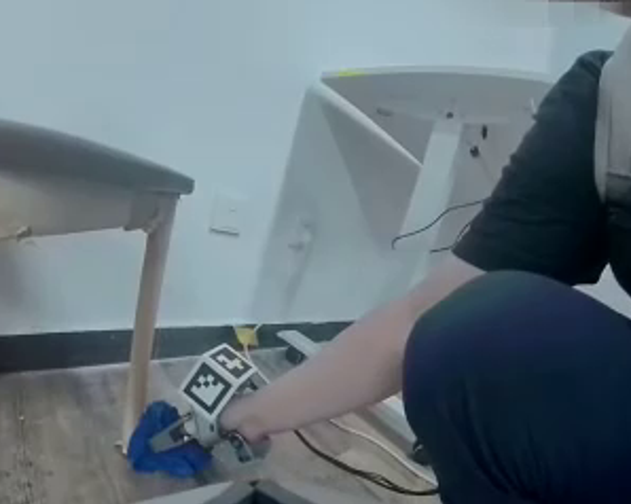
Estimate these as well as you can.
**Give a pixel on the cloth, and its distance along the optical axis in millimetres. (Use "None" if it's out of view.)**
x=170, y=464, 367 mm

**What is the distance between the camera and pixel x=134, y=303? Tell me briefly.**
600 mm, roughly.

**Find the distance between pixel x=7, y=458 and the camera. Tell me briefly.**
Its depth is about 251 mm.

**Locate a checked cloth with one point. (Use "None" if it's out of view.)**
None

